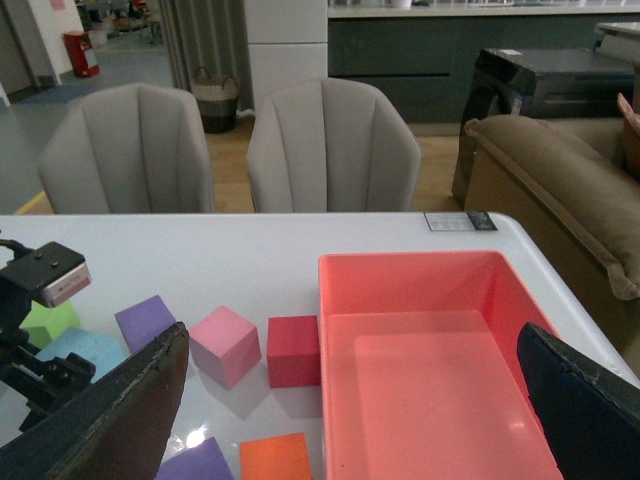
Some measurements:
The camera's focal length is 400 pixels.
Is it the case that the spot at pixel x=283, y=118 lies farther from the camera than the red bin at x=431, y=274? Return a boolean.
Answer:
True
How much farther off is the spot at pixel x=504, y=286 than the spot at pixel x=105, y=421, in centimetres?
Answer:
About 45.8 cm.
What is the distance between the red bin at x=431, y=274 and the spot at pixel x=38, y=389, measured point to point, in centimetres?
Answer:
They're about 45.4 cm apart.
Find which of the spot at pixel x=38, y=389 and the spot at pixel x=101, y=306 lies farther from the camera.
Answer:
The spot at pixel x=101, y=306 is the farther one.
